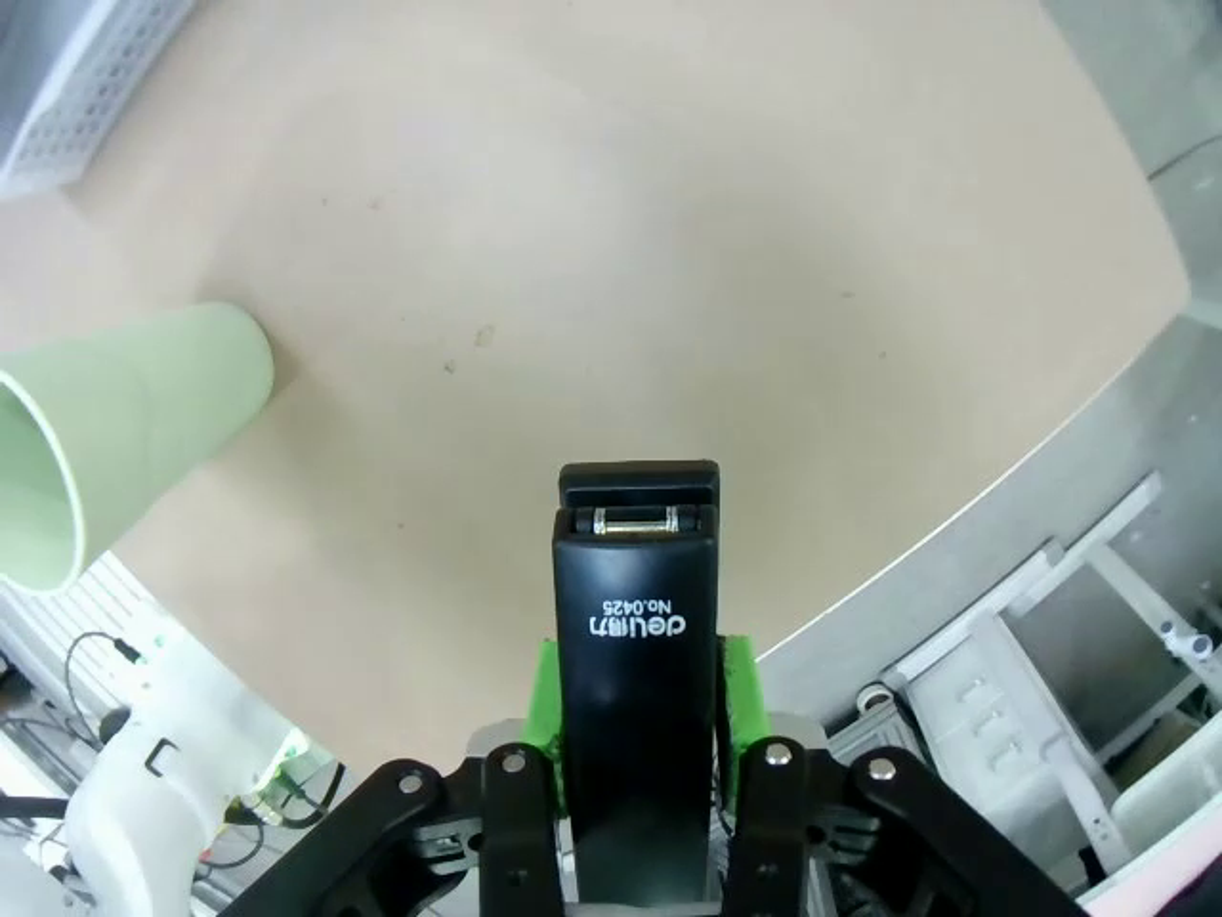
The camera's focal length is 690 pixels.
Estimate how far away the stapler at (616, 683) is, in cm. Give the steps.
Real size: about 2.9 cm
Opposite edges: (558, 683), (715, 683)
Size in pixels = 715 - 558 = 157 px
Distance = focal length * real size / size in pixels = 690 * 2.9 / 157 = 12.7 cm
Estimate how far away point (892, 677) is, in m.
1.41
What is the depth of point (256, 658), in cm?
39.1
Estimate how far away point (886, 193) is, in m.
0.27
